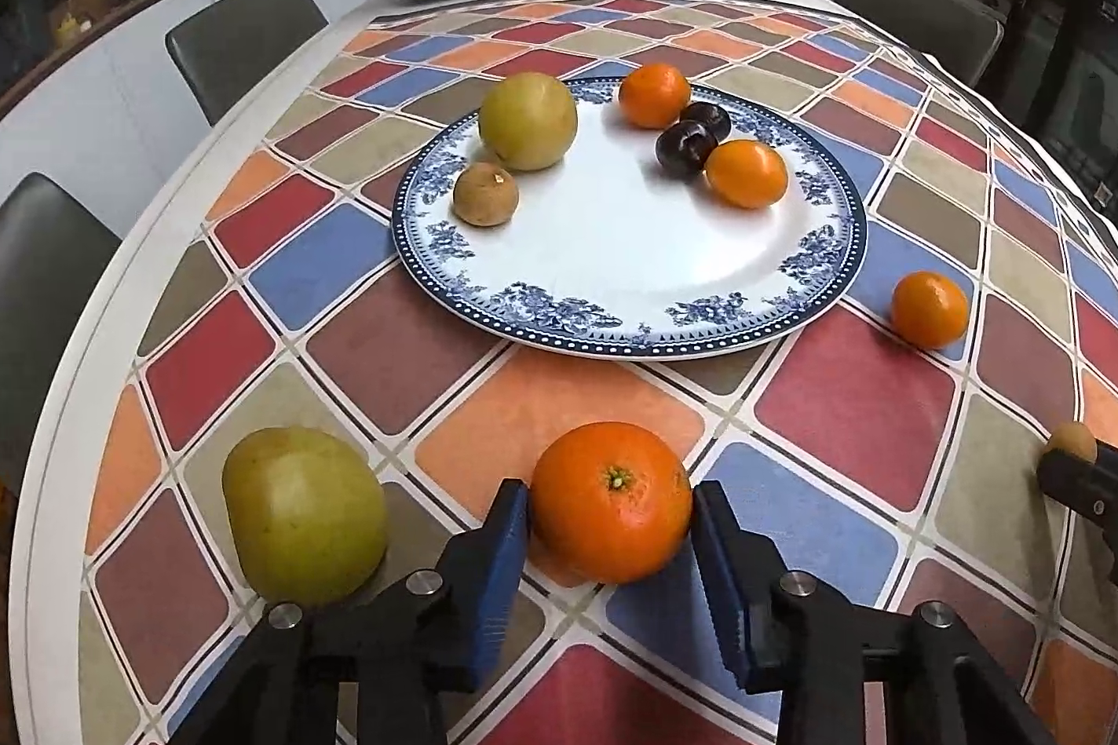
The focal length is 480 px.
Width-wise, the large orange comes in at 3.7 cm.
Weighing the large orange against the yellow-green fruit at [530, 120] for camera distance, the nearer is the large orange.
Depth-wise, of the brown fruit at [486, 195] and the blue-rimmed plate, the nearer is the blue-rimmed plate.
